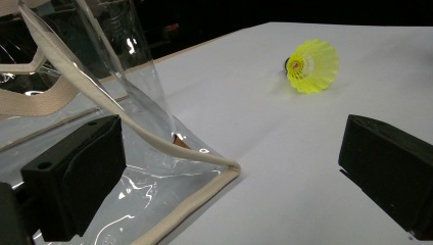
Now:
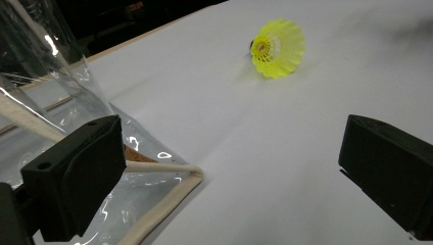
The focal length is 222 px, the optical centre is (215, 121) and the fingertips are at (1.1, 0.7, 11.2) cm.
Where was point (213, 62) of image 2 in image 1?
[250, 76]
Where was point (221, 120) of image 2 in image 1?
[256, 126]
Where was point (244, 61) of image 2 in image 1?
[278, 77]
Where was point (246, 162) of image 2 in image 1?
[280, 163]
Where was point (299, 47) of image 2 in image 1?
[333, 66]
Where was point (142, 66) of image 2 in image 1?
[184, 76]
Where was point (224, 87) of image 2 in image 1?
[259, 98]
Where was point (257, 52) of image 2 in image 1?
[291, 70]
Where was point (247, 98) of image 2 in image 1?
[281, 109]
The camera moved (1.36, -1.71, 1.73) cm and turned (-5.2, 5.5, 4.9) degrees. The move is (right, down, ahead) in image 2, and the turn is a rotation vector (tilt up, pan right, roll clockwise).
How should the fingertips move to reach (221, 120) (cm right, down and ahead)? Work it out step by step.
Match in image 1: (256, 126)
Lens distortion: small
Corrected for the turn = (256, 126) rotated by (5.2, -5.5, -4.9) degrees = (234, 103)
Parallax in y = 103 - 120 = -17 px
Pixels from centre = 103 - 121 = -18 px
Depth = (focal length * move down - pixels from centre * move ahead) / parallax = (222 * (-1.71) - (-18) * 1.73) / (-17) = (-379.62 - (-31.14)) / (-17) = -348.48 / (-17) = 20.5 cm
Right of the camera = (x - centre x) * depth / focal length = (221 - 215) * 20.5 / 222 = 0.6 cm
Down from the camera = (y - centre y) * depth / focal length = (120 - 121) * 20.5 / 222 = -0.1 cm
From the fingertips = (right, down, depth) - fingertips = (0.6, -0.1, 20.5) - (1.1, 0.7, 11.2) = (-0.5, -0.8, 9.3) cm
Would closing now pinch that exact spot? no
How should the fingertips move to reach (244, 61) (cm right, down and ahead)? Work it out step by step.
Match in image 1: (278, 77)
Lens distortion: small
Corrected for the turn = (278, 77) rotated by (5.2, -5.5, -4.9) degrees = (252, 52)
Parallax in y = 52 - 61 = -9 px, too small to triangulate
Estimated depth: about 30.4 cm
Right of the camera = (x - centre x) * depth / focal length = (244 - 215) * 30.4 / 222 = 4.0 cm
Down from the camera = (y - centre y) * depth / focal length = (61 - 121) * 30.4 / 222 = -8.2 cm
From the fingertips = (right, down, depth) - fingertips = (4.0, -8.2, 30.4) - (1.1, 0.7, 11.2) = (2.9, -8.9, 19.2) cm
Would closing now pinch that exact spot? no
